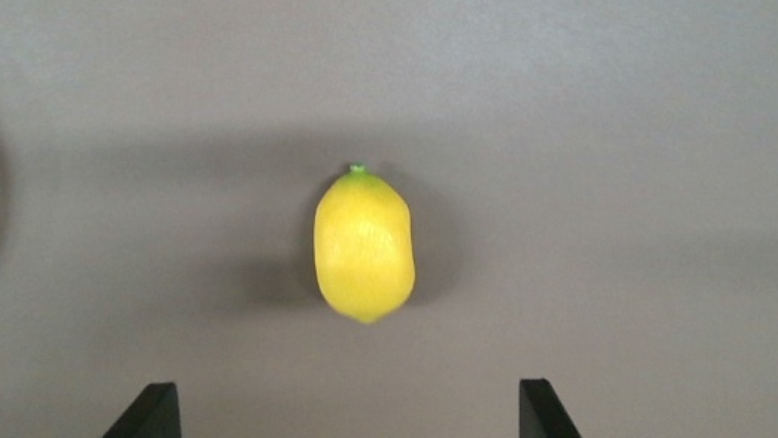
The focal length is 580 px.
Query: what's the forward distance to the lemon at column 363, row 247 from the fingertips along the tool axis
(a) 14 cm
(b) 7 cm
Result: a
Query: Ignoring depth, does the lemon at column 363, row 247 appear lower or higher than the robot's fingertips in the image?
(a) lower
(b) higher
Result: b
